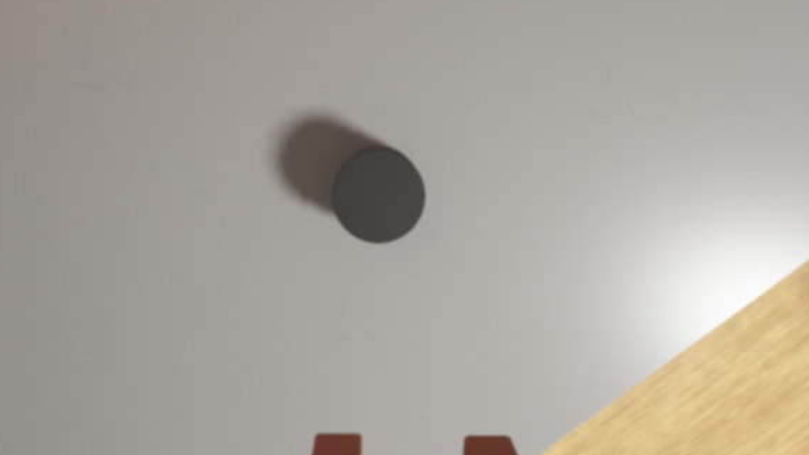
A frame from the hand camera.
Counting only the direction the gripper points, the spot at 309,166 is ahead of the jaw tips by 31.9 centimetres.
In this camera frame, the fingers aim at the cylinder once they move up.
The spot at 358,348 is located 34.1 centimetres from the end effector's fingertips.
